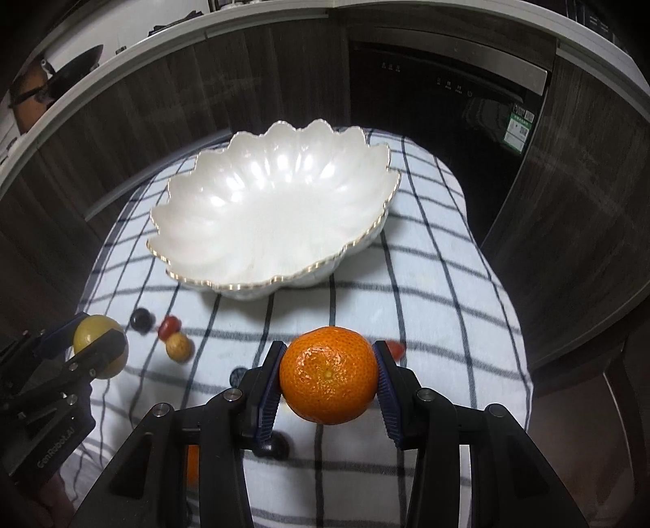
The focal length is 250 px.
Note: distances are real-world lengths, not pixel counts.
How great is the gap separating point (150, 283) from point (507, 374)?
0.40m

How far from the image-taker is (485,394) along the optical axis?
15.9 centimetres

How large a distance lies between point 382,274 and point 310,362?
16.4 cm

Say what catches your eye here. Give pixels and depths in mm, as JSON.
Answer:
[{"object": "orange mandarin", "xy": [328, 376], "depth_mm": 87}, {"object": "bowl", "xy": [267, 210], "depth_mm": 298}, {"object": "cloth", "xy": [447, 325], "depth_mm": 202}, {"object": "small tan fruit", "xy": [178, 346], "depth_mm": 192}]

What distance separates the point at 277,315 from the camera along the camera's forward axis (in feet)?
0.74

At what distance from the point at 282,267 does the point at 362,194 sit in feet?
0.41

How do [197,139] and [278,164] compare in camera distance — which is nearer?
[278,164]

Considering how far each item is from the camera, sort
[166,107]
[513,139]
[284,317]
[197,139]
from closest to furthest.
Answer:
[284,317], [513,139], [166,107], [197,139]

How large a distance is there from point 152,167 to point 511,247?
38.38 inches

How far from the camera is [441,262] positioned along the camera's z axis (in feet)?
0.78

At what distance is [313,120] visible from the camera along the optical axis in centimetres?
72.5

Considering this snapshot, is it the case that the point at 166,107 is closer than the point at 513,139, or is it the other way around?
the point at 513,139

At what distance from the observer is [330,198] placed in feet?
0.99

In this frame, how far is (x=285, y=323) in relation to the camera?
0.728 ft

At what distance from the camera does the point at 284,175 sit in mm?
332

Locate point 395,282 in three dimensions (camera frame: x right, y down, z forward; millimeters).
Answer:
(64, 2, 233)

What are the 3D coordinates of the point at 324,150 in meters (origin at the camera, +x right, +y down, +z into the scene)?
(-0.006, -0.180, 0.313)

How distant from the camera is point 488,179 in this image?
1.333ft
